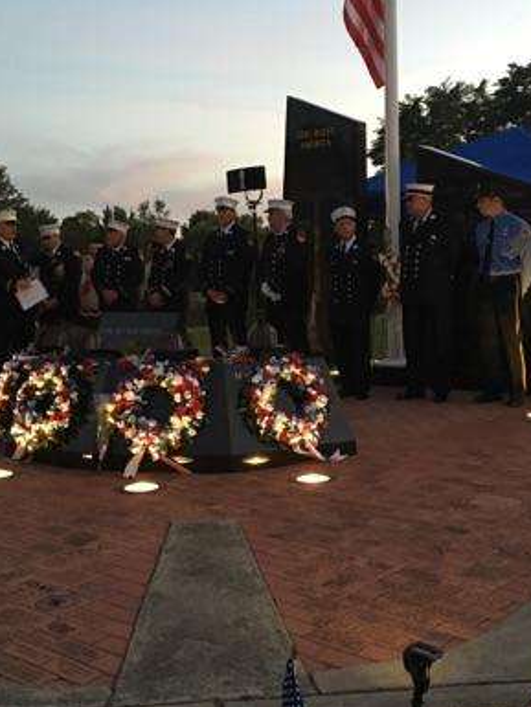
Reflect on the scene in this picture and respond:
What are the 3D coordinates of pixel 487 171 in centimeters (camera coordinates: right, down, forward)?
(263, -215, 1032)

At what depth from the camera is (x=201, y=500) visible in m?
6.05

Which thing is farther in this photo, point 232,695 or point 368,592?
point 368,592

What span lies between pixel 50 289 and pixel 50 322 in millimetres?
424

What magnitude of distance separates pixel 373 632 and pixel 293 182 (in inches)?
322

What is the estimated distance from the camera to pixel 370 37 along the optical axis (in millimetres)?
11324

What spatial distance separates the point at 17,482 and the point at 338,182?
585 centimetres

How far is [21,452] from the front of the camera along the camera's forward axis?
7.26m

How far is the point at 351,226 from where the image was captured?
9.94 m

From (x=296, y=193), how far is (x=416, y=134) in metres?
33.4

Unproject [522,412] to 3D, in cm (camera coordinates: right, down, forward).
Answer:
(267, 61, 904)

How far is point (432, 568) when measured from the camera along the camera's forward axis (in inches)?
181

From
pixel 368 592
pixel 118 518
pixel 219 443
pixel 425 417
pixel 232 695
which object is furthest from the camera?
pixel 425 417

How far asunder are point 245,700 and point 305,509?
2504 millimetres

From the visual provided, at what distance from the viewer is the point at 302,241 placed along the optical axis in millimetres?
10259

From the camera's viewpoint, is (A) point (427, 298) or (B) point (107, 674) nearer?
(B) point (107, 674)

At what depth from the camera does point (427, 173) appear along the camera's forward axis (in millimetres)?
10818

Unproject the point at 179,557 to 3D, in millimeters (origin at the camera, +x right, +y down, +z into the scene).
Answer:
(-473, 1119, 4839)

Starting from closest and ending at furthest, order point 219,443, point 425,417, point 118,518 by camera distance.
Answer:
point 118,518 → point 219,443 → point 425,417

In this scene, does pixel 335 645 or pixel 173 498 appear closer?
pixel 335 645

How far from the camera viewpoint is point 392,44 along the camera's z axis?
11240 mm

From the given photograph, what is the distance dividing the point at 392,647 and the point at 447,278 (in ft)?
21.5

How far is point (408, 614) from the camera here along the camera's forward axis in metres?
4.05
